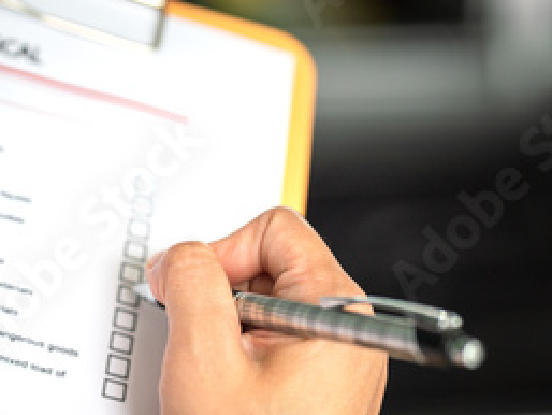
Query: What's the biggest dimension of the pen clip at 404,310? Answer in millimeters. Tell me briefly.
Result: Approximately 43 millimeters.
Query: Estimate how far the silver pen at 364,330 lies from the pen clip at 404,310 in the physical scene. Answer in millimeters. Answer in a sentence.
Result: The distance is about 27 millimeters.
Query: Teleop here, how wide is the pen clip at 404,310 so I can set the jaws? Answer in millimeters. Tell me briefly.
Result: Close to 4 millimeters.
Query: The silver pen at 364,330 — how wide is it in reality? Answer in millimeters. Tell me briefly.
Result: The silver pen at 364,330: about 13 millimeters.
